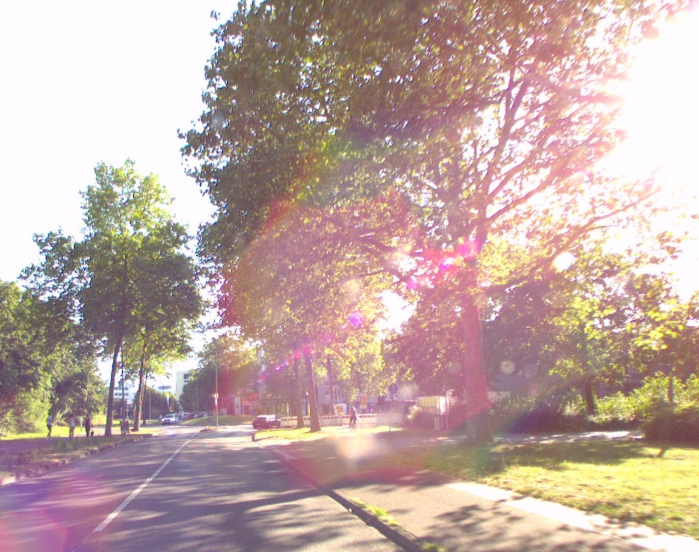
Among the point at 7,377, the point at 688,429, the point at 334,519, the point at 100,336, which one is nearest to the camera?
the point at 334,519

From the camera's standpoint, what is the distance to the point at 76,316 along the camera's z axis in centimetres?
3473

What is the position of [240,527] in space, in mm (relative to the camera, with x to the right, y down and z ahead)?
(-1391, 3174, 7209)

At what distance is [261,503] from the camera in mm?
9490

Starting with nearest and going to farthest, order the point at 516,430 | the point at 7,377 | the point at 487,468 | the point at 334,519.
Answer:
the point at 334,519 < the point at 487,468 < the point at 516,430 < the point at 7,377

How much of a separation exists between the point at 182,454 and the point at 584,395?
93.3 feet

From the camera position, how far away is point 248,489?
11378mm

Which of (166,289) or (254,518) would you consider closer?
(254,518)

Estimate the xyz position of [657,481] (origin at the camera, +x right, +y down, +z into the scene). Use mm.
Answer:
(5197, 3595, 11388)

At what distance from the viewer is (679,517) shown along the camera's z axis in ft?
25.9

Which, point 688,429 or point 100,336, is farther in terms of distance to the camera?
point 100,336

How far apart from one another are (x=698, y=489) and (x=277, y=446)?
1890 centimetres

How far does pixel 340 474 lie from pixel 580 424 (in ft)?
71.4

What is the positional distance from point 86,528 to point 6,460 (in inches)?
434

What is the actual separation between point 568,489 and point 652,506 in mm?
1789

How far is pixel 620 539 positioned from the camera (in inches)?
272

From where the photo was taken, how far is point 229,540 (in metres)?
6.43

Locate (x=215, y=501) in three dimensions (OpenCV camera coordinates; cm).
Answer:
(-227, 373, 950)

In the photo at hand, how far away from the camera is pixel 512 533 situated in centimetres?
716

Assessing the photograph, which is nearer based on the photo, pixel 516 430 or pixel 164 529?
pixel 164 529

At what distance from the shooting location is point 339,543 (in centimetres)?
664

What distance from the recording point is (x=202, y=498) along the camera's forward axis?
9716 millimetres

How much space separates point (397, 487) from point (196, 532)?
5371mm
